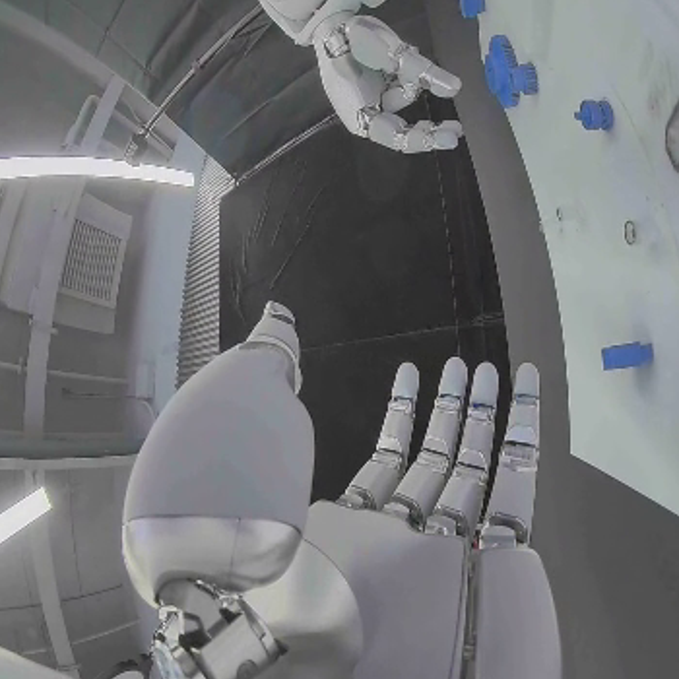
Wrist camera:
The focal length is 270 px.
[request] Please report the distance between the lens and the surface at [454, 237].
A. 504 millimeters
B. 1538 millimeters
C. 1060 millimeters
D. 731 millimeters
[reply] D.
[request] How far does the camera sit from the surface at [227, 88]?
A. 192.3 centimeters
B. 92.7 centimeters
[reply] B.
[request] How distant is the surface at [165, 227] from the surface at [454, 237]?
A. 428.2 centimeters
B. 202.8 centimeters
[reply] B.
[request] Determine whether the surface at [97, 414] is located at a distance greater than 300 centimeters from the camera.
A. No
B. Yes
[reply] A.
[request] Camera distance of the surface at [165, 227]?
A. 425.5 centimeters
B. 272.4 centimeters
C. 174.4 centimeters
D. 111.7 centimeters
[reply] C.
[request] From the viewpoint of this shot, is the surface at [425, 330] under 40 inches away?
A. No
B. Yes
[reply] B.
